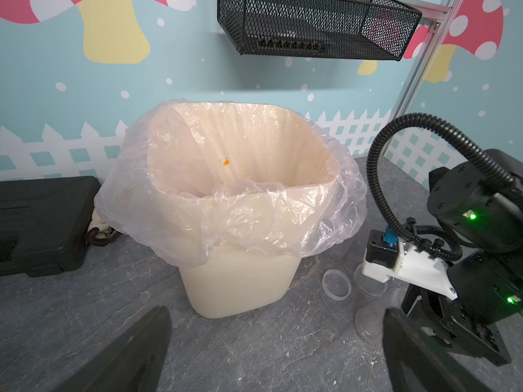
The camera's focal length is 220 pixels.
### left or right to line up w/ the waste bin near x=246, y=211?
left

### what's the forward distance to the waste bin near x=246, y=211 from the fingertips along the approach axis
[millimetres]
97 mm

